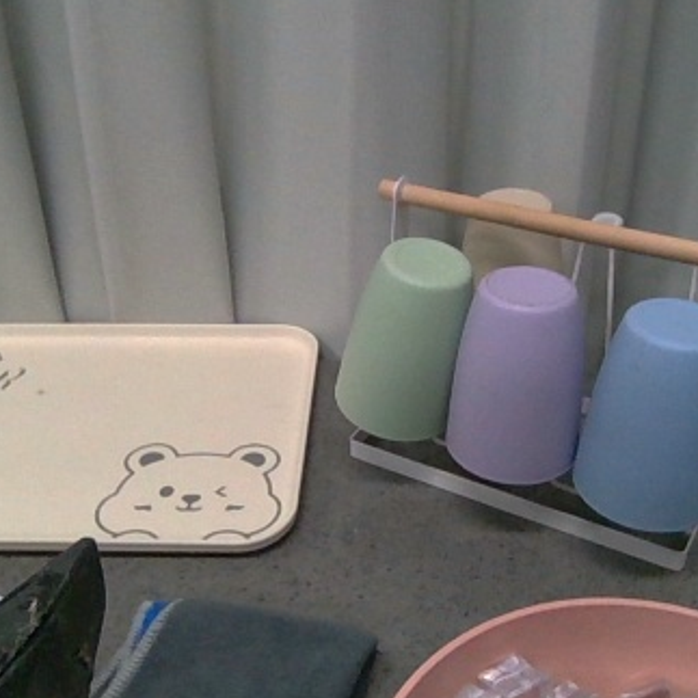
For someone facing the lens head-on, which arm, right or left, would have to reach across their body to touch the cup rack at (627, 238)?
Right.
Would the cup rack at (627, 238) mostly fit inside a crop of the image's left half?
No.
